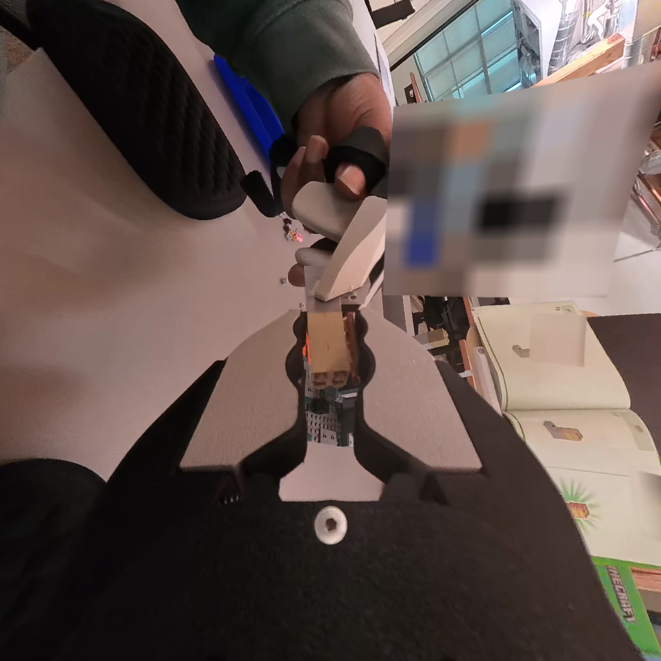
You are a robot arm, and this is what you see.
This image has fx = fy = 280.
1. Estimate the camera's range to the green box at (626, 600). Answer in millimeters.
366
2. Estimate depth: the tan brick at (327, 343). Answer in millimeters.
118
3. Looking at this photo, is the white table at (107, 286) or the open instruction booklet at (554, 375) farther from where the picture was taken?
open instruction booklet
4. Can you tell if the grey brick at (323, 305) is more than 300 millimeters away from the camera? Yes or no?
No
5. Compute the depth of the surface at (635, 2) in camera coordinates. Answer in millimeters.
2499
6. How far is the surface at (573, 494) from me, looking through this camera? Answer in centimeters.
36.8
